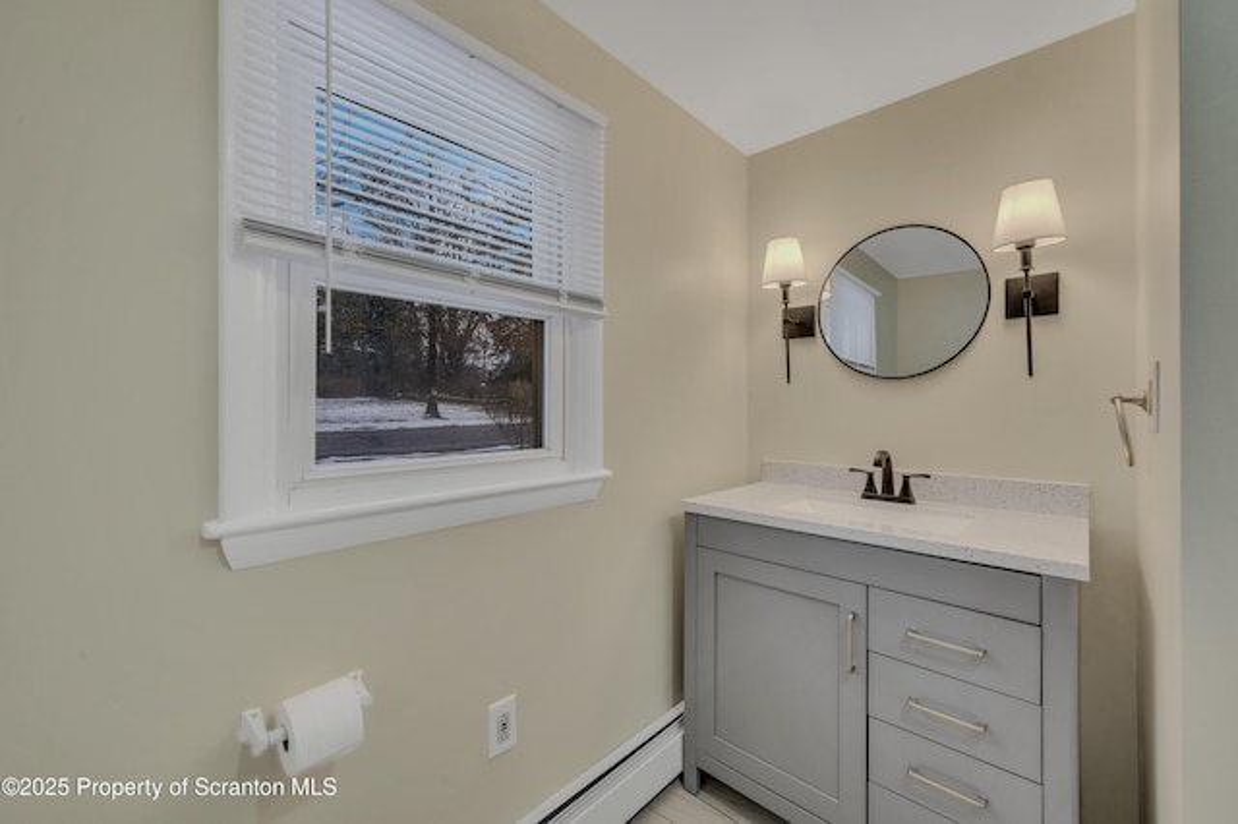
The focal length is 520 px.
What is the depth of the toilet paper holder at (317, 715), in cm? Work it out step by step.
Endpoints: (240, 743), (371, 695)
Real span ≈ 23.9 cm
Apparent span = √((371 - 240)² + (743 - 695)²) = 140 px
Depth = focal length · real span / apparent span = 520 · 23.9 / 140 = 88.8 cm
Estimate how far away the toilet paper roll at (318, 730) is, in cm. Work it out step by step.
Endpoints: (279, 743), (368, 705)
Real span ≈ 16.9 cm
Apparent span = √((368 - 279)² + (743 - 705)²) = 97 px
Depth = focal length · real span / apparent span = 520 · 16.9 / 97 = 90.6 cm
